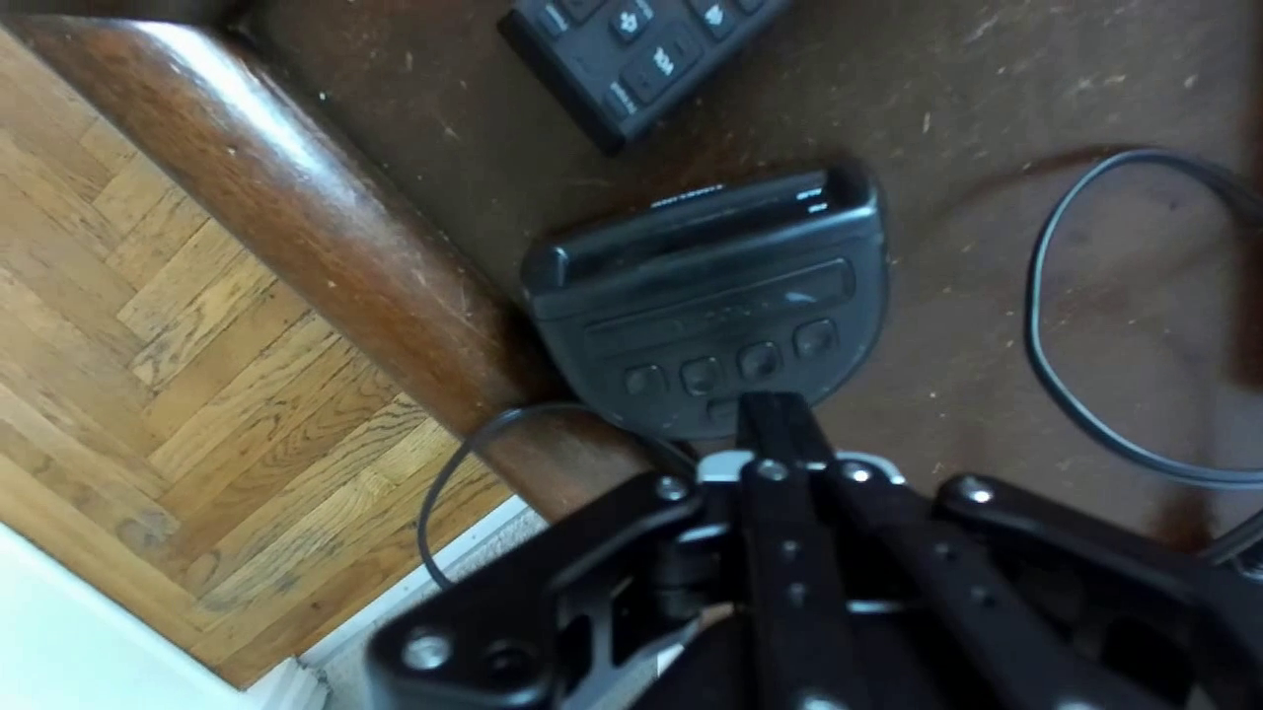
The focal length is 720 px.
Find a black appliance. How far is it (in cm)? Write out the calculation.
Pixel: (710, 324)
Edges: (558, 366), (886, 252)
Size in pixels = √((886 − 558)² + (366 − 252)²) = 347 px
Physical size ≈ 8.8 cm
Depth = focal length × physical size ÷ size in pixels = 720 × 8.8 ÷ 347 = 18.3 cm
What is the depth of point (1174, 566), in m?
0.101
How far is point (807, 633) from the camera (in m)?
0.080
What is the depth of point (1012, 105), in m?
0.200
